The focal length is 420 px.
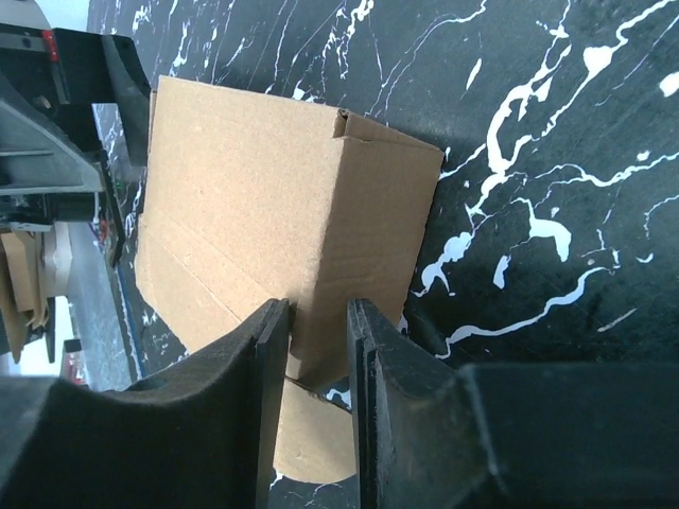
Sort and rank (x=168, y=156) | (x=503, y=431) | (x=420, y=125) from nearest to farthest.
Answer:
(x=503, y=431) → (x=420, y=125) → (x=168, y=156)

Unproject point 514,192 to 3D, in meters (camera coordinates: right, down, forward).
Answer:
(0.057, -0.021, 0.135)

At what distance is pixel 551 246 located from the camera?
12.7 cm

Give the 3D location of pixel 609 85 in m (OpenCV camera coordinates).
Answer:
(0.074, -0.047, 0.113)

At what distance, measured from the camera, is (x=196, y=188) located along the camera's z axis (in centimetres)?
20.7

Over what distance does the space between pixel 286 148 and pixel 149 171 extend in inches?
6.05

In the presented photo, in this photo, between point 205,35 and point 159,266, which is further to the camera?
point 205,35

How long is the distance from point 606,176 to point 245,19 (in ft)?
0.781

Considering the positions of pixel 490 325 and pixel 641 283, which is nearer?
pixel 641 283

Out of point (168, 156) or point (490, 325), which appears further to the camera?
point (168, 156)

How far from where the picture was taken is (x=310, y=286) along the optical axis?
13.9cm

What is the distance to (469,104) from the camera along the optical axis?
146 millimetres

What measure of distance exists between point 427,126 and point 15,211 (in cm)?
54.0

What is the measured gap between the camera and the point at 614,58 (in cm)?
11.2

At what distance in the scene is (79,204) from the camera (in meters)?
0.555

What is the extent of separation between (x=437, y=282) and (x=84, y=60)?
311 millimetres

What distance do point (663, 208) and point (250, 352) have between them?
0.361 feet

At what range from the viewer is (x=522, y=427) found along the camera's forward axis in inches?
1.30

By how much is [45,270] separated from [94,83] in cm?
76.6

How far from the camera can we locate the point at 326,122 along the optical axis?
5.11 inches

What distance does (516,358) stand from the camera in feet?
0.453

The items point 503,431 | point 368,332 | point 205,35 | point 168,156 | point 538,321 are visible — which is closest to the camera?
point 503,431

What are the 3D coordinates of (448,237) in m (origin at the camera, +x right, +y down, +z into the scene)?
(0.040, -0.008, 0.156)
